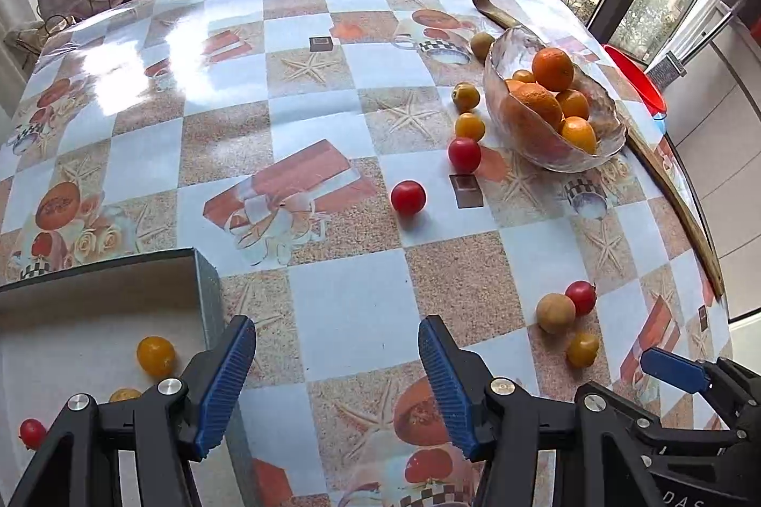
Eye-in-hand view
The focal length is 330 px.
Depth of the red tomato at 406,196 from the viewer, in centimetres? About 18.3 cm from the camera.
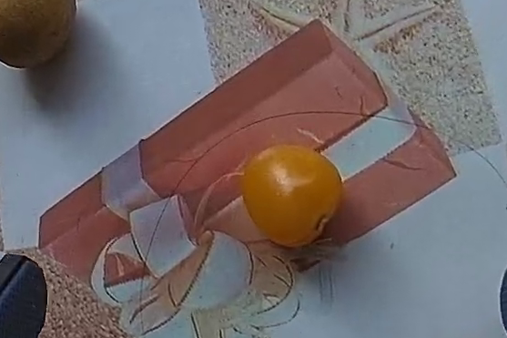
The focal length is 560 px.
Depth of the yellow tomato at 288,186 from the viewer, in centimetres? About 11.4 cm from the camera.
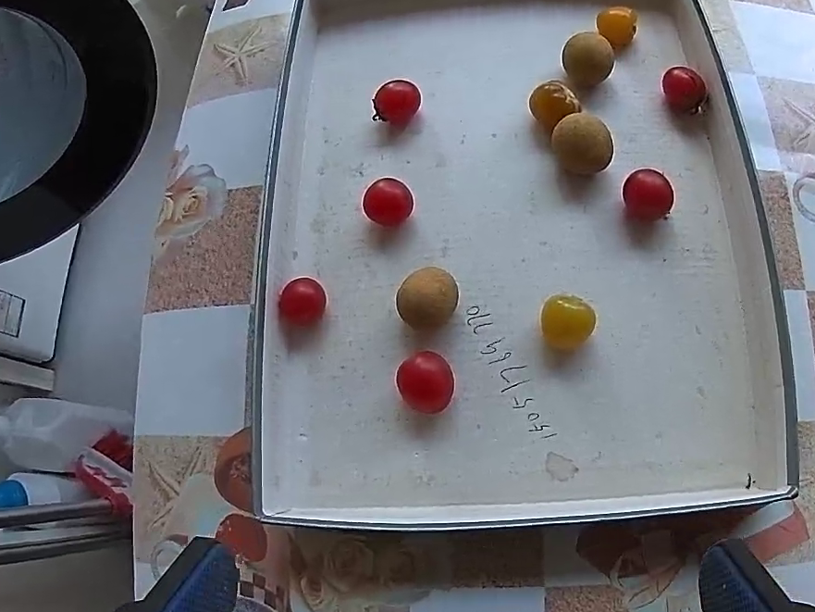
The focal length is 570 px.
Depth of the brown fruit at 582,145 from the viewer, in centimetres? About 22.5 cm from the camera.
